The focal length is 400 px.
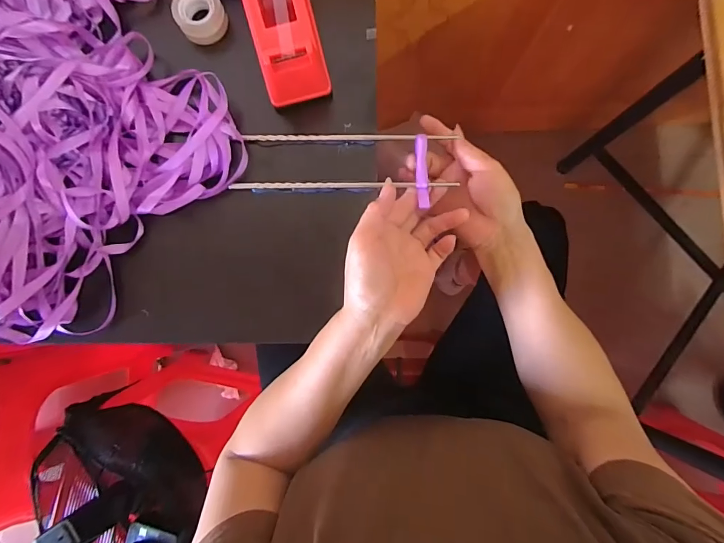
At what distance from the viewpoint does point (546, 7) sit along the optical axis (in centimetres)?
67.6

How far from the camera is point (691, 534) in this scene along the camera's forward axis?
0.233m

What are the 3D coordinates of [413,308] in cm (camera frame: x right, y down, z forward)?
(4.5, 3.3, 35.6)

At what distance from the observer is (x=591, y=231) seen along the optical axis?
1403 mm

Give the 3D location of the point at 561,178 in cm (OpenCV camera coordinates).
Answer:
(68.9, -32.1, 138.9)

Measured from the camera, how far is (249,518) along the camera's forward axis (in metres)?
0.302

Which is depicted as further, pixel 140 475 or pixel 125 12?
pixel 140 475

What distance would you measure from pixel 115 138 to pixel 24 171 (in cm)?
7.9

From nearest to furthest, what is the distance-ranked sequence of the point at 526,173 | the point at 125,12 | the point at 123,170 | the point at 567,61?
the point at 123,170, the point at 125,12, the point at 567,61, the point at 526,173

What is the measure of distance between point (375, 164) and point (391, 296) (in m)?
0.147

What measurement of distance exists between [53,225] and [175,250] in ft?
0.363

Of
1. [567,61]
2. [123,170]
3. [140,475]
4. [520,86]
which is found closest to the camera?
[123,170]

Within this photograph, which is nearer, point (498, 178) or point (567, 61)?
point (498, 178)

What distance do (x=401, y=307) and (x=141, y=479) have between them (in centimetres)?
56.6

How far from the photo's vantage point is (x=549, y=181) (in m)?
1.443

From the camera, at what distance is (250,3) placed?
35.8 centimetres

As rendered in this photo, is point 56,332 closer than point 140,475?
Yes

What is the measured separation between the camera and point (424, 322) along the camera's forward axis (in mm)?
1256

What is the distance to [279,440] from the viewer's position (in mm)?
368

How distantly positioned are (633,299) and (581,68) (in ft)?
2.702

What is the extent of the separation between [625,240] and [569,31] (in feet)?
2.656

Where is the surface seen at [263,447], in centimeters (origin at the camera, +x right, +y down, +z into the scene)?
(-9.3, 16.6, 37.9)

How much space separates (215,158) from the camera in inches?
15.13
